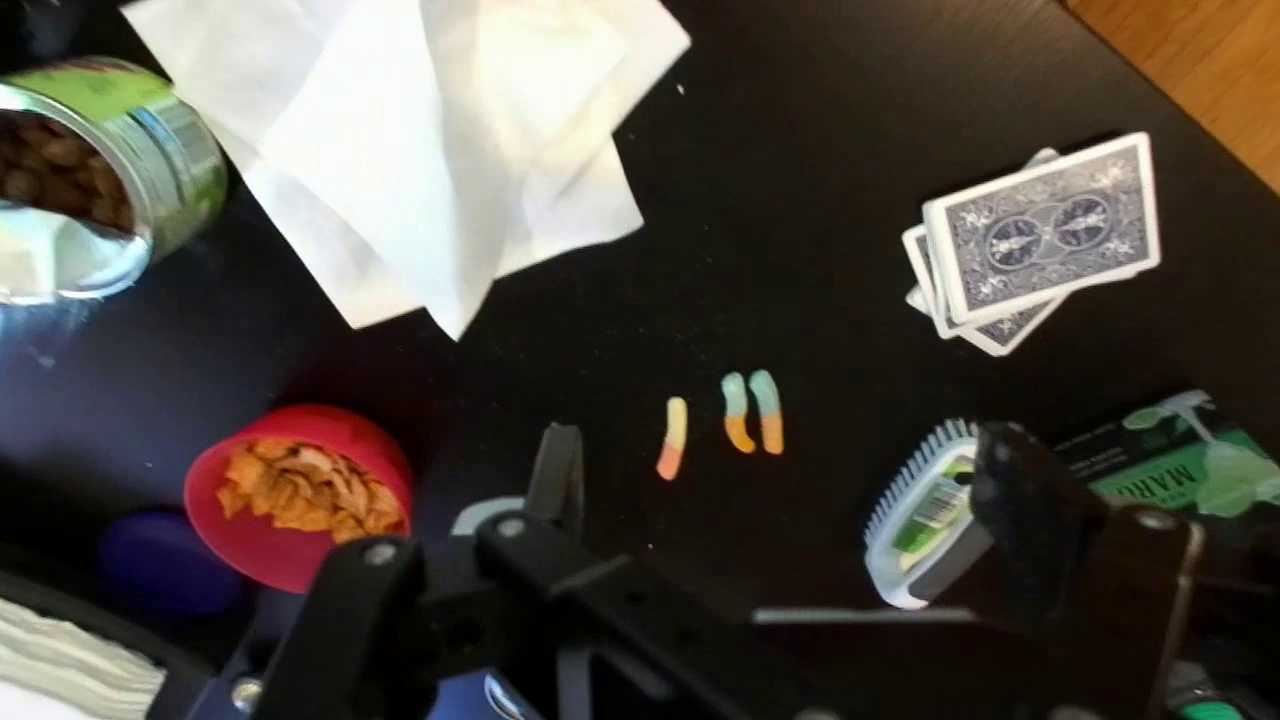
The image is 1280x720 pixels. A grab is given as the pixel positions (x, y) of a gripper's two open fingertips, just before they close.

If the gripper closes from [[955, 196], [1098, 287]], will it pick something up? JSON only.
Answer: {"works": false, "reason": "finger_hits_object"}

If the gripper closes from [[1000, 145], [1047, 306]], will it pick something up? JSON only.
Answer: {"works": true}

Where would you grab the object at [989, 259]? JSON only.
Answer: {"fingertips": [[1018, 154], [1039, 321]]}

